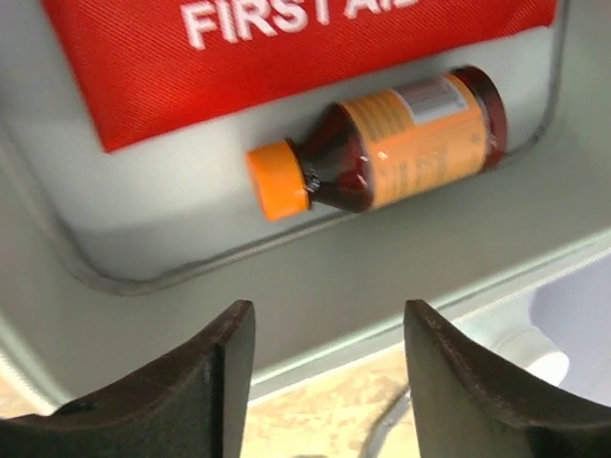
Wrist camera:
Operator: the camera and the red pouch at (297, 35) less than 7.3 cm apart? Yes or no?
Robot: No
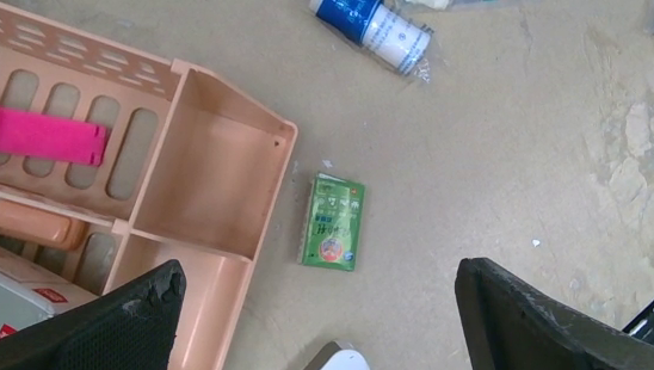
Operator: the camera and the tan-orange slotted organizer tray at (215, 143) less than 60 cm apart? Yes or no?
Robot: Yes
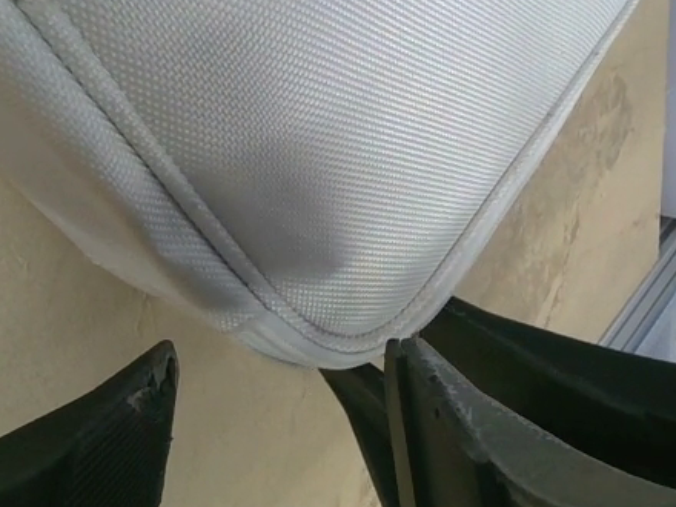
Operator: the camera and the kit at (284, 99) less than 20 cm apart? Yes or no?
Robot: Yes
